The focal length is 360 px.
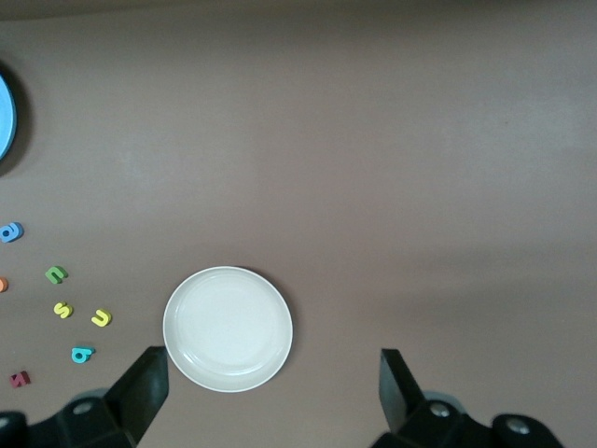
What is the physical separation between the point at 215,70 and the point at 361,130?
0.766 ft

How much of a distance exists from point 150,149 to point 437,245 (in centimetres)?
46.0

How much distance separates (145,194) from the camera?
0.555 meters

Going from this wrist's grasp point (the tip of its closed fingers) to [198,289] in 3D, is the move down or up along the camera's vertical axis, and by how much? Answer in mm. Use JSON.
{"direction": "down", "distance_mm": 40}

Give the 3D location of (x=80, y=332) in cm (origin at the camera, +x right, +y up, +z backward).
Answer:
(-35.8, -17.4, -58.1)

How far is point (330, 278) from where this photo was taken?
1.829ft

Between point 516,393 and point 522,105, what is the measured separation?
442 millimetres

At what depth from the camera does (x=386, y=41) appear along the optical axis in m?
0.521

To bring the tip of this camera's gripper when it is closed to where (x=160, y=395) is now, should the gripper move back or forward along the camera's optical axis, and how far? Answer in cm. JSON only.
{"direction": "back", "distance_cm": 2.1}

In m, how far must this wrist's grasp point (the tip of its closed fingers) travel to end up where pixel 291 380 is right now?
0.453

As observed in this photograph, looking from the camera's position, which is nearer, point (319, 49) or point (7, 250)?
point (319, 49)

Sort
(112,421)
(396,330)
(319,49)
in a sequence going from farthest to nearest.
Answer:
(396,330) → (319,49) → (112,421)

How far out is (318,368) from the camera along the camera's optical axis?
1.877 feet

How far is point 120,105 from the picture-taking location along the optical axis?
1.782 ft

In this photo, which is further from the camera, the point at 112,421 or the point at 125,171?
the point at 125,171

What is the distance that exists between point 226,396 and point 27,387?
0.332 metres

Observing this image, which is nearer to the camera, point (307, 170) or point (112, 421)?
point (112, 421)

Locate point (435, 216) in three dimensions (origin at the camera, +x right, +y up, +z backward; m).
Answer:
(0.202, 0.014, -0.543)

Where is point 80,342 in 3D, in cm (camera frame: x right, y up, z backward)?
(-35.9, -19.0, -58.3)

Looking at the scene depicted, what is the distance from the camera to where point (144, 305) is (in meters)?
0.573

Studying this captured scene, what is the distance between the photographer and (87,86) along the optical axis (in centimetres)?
54.2

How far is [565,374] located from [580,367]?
0.025m

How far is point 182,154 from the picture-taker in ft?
1.795

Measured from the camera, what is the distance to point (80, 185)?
557mm

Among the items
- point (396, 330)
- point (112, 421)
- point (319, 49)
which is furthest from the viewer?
point (396, 330)

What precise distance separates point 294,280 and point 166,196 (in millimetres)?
235

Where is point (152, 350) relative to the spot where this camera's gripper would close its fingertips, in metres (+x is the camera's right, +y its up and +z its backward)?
(-0.048, 0.011, 0.022)
